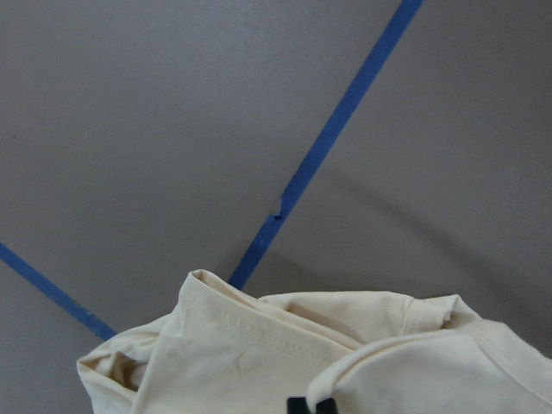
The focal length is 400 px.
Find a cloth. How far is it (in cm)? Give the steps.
Location: (230, 353)
Endpoints: (105, 341), (523, 341)
Size in pixels = 523 - 105 = 418 px
True size: about 23.2 cm
Distance from the camera = focal length * true size / size in pixels = 400 * 23.2 / 418 = 22.2 cm
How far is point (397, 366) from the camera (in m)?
0.175
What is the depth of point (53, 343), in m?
0.269
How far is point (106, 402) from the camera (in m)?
0.242
